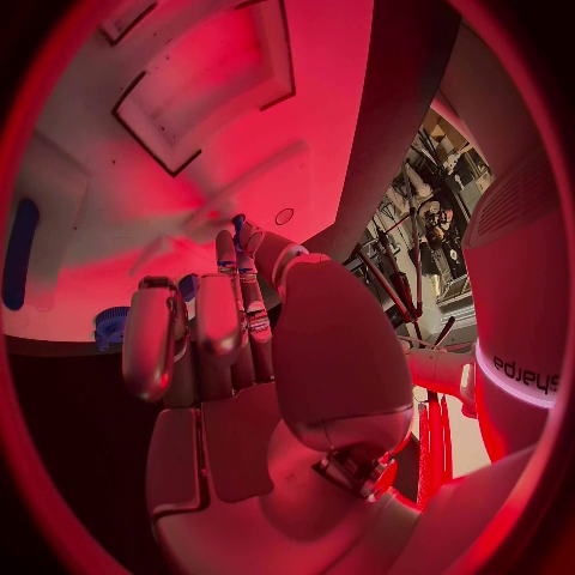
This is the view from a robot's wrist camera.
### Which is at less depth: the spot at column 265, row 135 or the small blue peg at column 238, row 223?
The spot at column 265, row 135 is closer.

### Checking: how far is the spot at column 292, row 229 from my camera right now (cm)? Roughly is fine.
The depth is 20 cm.

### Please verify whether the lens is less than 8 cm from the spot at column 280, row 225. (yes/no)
no

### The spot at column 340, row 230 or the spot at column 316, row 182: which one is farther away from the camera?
The farther one is the spot at column 340, row 230.

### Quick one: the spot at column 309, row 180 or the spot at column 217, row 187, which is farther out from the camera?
The spot at column 309, row 180.

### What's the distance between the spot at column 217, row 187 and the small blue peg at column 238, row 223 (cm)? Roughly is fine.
Around 3 cm, point to point.

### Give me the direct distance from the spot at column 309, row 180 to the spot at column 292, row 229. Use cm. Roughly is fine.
~7 cm

